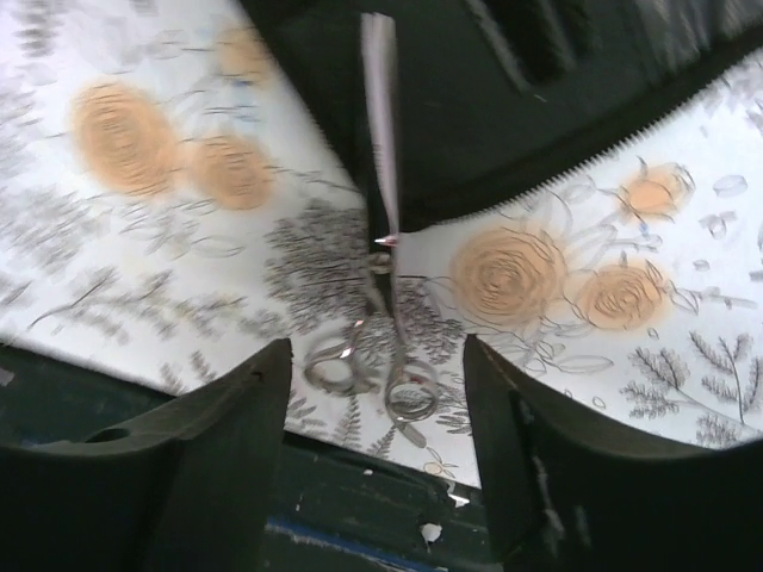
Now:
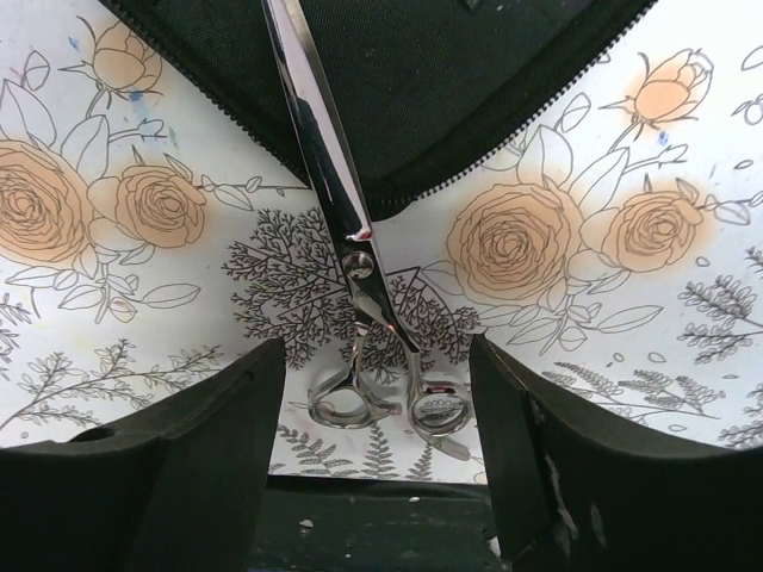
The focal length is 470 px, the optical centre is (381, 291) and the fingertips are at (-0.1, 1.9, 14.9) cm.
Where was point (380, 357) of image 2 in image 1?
[374, 342]
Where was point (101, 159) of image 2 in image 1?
[196, 124]
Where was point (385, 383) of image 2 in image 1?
[372, 365]
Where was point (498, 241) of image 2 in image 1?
[494, 273]
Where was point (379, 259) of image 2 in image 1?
[397, 262]
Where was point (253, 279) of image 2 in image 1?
[288, 251]
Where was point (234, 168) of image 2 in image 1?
[300, 160]
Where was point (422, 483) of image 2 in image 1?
[379, 459]
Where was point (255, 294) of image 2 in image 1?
[287, 264]
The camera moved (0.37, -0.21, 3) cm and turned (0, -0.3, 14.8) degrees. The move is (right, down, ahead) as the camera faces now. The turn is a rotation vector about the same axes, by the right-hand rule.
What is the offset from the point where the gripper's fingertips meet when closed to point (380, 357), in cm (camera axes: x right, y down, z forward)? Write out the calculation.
Same point in image 1: (374, 342)
Lens distortion: small
With the camera's turn undone = (374, 342) rotated by (0, 0.3, -14.8) degrees = (390, 342)
Parallax in y = 342 - 357 = -15 px
Pixels from centre = 342 - 291 = 51 px
Depth = (focal length · move down - pixels from centre · move ahead) / parallax = (470 · (-0.21) - 51 · 3) / (-15) = (-98.7 - 153) / (-15) = -251.7 / (-15) = 16.8 cm
Right of the camera = (x - centre x) · depth / focal length = (380 - 381) · 16.8 / 470 = 0.0 cm
Down from the camera = (y - centre y) · depth / focal length = (357 - 291) · 16.8 / 470 = 2.4 cm
From the fingertips = (right, down, depth) - fingertips = (0.0, 2.4, 16.8) - (-0.1, 1.9, 14.9) = (0.1, 0.5, 1.9) cm
Is that point where the fingertips would close? maybe
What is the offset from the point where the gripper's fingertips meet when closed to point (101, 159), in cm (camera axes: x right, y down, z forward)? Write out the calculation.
Same point in image 1: (196, 124)
Lens distortion: small
With the camera's turn undone = (196, 124) rotated by (0, 0.3, -14.8) degrees = (162, 177)
Parallax in x = 162 - 101 = 61 px
Pixels from centre = 162 - 381 = -219 px
Depth = (focal length · move right - pixels from centre · move ahead) / parallax = (470 · 0.37 - (-219) · 3) / 61 = (173.9 - (-657)) / 61 = 830.9 / 61 = 13.6 cm
Right of the camera = (x - centre x) · depth / focal length = (101 - 381) · 13.6 / 470 = -8.1 cm
Down from the camera = (y - centre y) · depth / focal length = (159 - 291) · 13.6 / 470 = -3.8 cm
From the fingertips = (right, down, depth) - fingertips = (-8.1, -3.8, 13.6) - (-0.1, 1.9, 14.9) = (-8.0, -5.7, -1.3) cm
Is that point where the fingertips would close? no
